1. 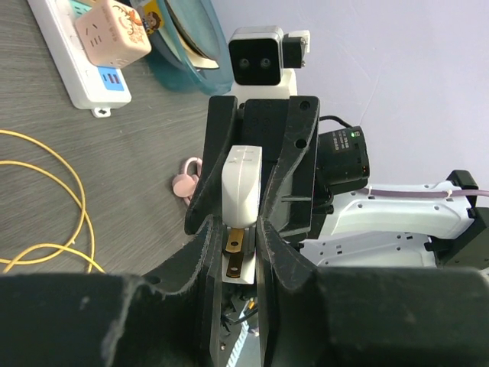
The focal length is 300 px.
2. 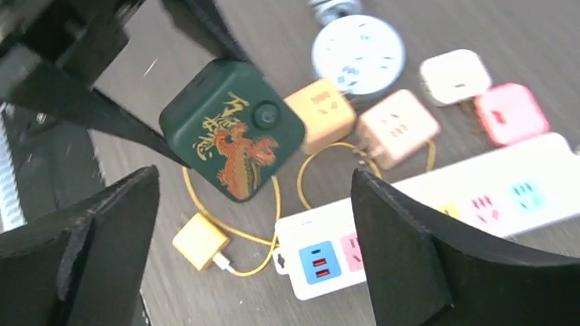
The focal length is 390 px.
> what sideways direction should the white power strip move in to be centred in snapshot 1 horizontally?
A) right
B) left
A
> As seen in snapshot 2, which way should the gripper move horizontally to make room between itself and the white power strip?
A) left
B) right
A
